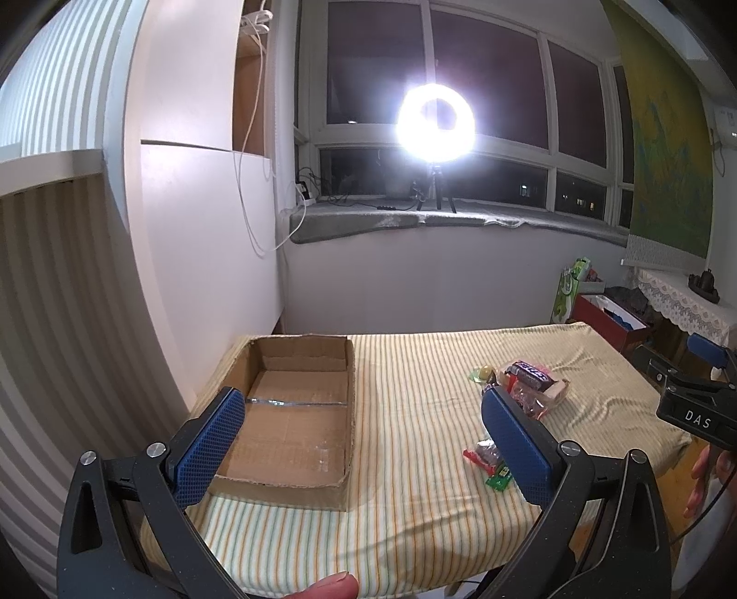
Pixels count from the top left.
The spot at pixel (195, 155): more than 600 millimetres from the lens or not?
No.
The spot at pixel (342, 366): more than 800 millimetres from the lens or not?
No.
The spot at pixel (132, 326): more than 550 millimetres from the lens or not?
No.
The spot at pixel (383, 512): more than 93 millimetres from the lens or not?
Yes.
The spot at pixel (320, 112): more than 700 millimetres from the lens or not?
Yes.
The spot at pixel (443, 430): more than 700 millimetres from the lens or not?
No.
Give the depth of the spot at pixel (524, 130) relative to the camera. Give it in mm. Answer in a sentence.
The camera's distance to the spot at pixel (524, 130) comes out to 1328 millimetres.
Straight-line distance, the spot at pixel (342, 366) to the spot at pixel (132, 326) (mm)? Answer in a sentence.
Going straight from the spot at pixel (342, 366) to the spot at pixel (132, 326) covers 315 millimetres.
